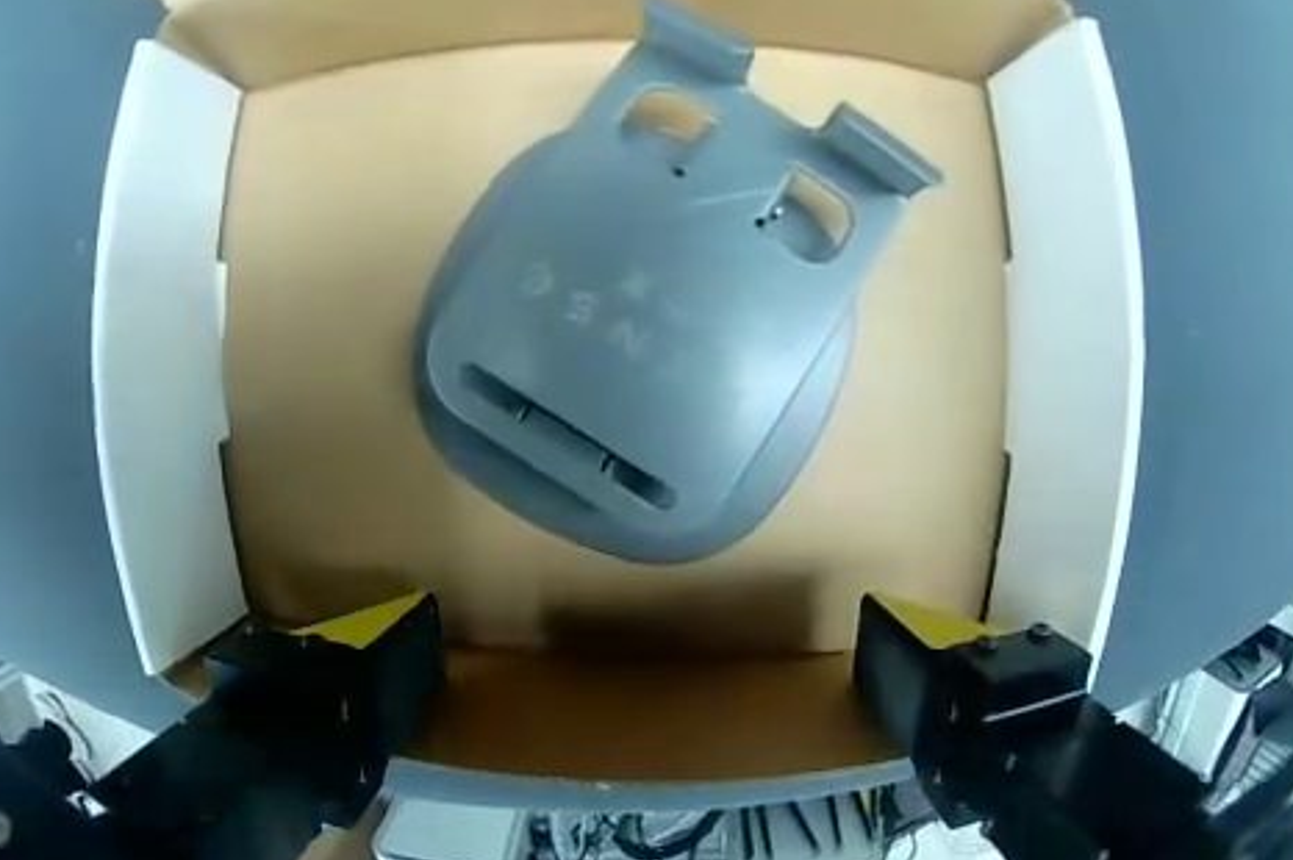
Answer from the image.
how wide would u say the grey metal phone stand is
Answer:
8.6cm
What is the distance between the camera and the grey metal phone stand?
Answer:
10.7cm
